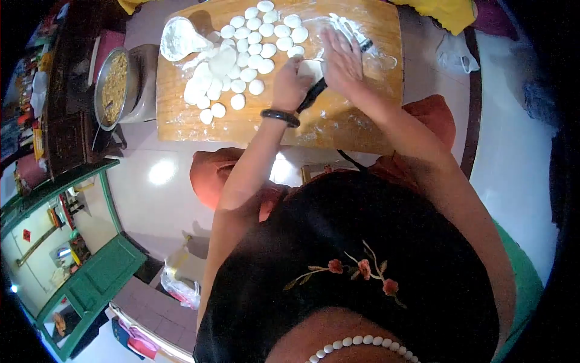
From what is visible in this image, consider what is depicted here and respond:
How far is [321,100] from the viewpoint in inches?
16.26

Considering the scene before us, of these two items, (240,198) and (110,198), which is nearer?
(240,198)

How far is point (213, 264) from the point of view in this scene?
22.6 cm

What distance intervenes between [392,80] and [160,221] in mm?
1817

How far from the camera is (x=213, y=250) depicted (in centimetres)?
25.1

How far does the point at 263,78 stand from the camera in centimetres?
40.5

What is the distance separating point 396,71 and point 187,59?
0.567 meters

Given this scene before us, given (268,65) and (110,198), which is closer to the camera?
(268,65)

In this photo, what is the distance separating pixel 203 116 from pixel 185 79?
0.134 m

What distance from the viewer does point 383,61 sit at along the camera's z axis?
13.35 inches

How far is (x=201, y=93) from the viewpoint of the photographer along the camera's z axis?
0.433 metres

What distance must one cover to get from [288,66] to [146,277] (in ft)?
6.205

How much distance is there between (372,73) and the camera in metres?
0.359

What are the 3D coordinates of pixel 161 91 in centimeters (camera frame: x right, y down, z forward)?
(-37.0, -27.9, 45.2)

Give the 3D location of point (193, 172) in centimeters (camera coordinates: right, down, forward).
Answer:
(-24.5, -2.3, 49.3)

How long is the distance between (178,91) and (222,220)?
412 millimetres

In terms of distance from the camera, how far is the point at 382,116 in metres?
0.290

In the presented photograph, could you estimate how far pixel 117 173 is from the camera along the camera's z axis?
127.6 cm

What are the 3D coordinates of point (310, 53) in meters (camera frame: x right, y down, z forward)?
(0.072, -0.302, 0.365)

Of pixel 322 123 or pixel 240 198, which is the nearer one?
pixel 240 198

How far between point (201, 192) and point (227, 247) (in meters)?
0.264

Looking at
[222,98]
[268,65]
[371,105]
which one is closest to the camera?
[371,105]

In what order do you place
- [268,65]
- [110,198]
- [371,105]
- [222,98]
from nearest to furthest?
[371,105], [268,65], [222,98], [110,198]
